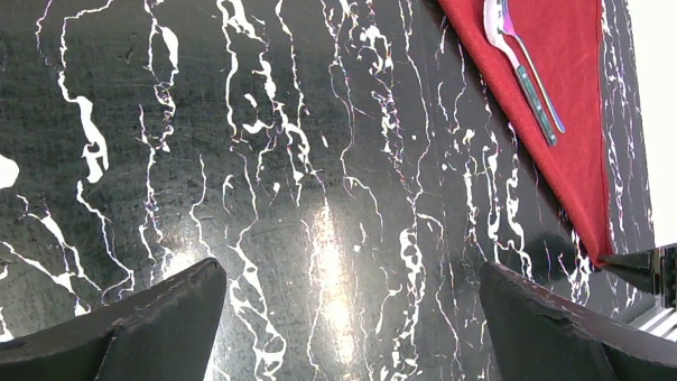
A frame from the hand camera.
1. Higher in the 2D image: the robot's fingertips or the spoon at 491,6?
The spoon at 491,6.
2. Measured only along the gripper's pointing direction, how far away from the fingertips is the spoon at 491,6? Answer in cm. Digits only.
39.4
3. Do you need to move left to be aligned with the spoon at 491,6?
No.
